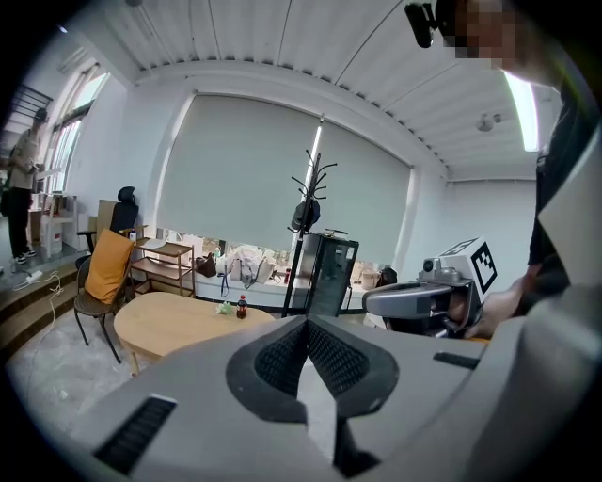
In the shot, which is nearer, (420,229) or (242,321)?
(242,321)

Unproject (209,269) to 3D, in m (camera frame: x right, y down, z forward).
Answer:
(-0.991, 0.293, 1.317)

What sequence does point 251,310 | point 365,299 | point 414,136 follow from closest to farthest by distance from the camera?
point 365,299 → point 251,310 → point 414,136

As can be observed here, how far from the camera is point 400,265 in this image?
2.038m

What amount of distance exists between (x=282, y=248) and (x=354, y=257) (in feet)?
2.784

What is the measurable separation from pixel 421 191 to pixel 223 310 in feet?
9.506

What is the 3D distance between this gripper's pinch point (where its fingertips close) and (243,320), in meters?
0.903

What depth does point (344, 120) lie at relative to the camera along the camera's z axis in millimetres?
1494

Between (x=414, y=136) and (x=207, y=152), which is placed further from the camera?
(x=414, y=136)

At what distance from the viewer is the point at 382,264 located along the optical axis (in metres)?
2.143

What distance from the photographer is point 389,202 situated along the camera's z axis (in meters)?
1.950

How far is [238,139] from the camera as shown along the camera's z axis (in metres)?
1.359

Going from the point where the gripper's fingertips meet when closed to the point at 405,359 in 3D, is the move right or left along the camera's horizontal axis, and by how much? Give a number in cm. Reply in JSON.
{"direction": "right", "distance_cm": 4.2}

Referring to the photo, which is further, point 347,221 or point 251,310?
point 347,221

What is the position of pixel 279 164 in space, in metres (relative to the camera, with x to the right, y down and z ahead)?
(-0.280, -0.909, 1.528)

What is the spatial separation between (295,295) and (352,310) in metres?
0.907

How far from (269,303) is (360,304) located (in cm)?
126.3

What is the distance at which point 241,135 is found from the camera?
1.356m

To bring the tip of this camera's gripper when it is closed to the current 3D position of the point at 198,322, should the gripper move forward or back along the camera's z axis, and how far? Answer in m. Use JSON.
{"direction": "forward", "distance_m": 0.536}

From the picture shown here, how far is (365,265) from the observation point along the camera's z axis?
2100mm

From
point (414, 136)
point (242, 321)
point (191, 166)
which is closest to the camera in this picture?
point (242, 321)

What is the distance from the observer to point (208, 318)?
27.66 inches

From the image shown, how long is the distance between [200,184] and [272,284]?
4.633ft

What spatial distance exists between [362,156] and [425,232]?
4.755ft

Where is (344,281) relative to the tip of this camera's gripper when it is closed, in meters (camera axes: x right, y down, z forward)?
(0.376, 0.315, 1.169)

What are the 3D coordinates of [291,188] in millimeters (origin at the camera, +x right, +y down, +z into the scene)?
(-149, -627, 1611)

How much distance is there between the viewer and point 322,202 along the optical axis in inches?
66.42
